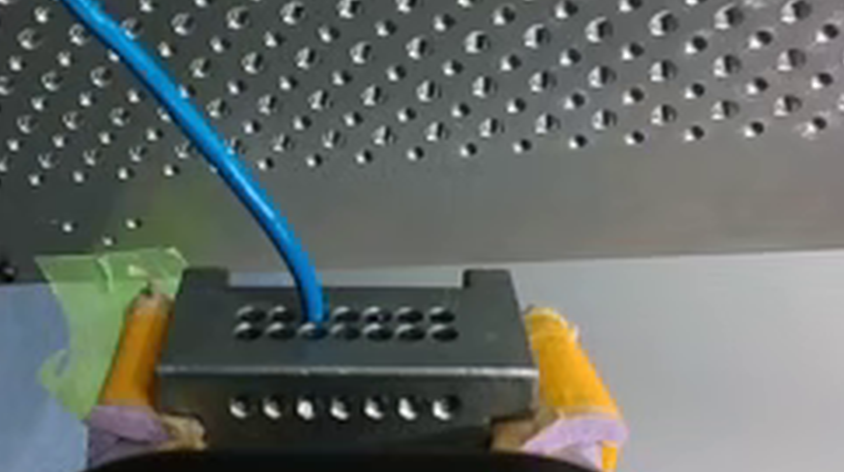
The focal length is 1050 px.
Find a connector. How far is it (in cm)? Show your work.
Location: (341, 340)
Edges: (159, 356), (534, 356)
Apparent span = 534 − 159 = 375 px
True span ≈ 4.1 cm
Depth = focal length × true span / apparent span = 1050 × 4.1 / 375 = 11.5 cm
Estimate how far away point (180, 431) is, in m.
0.114
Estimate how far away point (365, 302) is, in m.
0.124
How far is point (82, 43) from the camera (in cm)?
38.3
